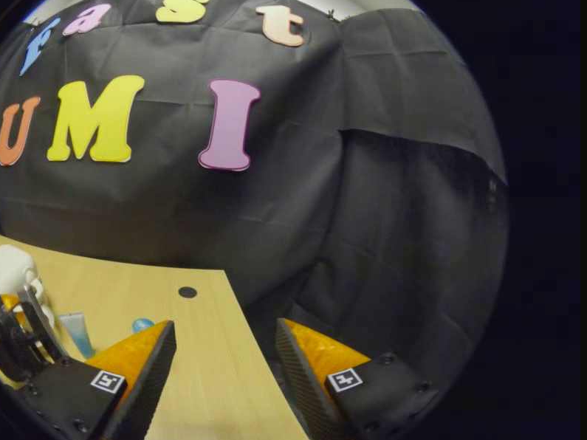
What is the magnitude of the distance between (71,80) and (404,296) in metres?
1.305

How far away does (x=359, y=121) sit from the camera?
32.22 inches

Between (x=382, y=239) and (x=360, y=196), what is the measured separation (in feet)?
0.602

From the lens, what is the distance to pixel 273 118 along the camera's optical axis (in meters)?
0.737

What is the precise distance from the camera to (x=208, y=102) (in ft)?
2.041

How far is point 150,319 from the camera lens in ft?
1.474

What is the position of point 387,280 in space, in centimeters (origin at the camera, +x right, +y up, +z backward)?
(32.1, -21.1, -73.8)

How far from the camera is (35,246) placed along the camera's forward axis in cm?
45.7

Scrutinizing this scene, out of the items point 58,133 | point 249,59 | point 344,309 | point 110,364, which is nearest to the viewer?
point 110,364

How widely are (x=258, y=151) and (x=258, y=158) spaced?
2.5cm

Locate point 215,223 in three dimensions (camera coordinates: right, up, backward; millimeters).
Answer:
(-246, -9, -745)

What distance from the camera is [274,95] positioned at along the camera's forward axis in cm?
71.2

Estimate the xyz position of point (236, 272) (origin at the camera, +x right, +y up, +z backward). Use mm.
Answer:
(-197, -213, -833)

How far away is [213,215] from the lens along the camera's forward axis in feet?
2.411

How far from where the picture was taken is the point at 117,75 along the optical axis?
466 mm

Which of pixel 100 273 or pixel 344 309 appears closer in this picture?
pixel 100 273

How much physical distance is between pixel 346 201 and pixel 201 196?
0.505 metres

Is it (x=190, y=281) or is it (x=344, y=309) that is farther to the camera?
(x=344, y=309)

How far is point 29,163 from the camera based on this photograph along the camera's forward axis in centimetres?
39.0

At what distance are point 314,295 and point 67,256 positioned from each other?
0.951 m

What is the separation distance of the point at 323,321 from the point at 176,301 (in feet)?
1.993

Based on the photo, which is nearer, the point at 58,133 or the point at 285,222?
the point at 58,133

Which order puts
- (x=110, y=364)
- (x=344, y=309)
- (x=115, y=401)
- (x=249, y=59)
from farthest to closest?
(x=344, y=309), (x=249, y=59), (x=110, y=364), (x=115, y=401)
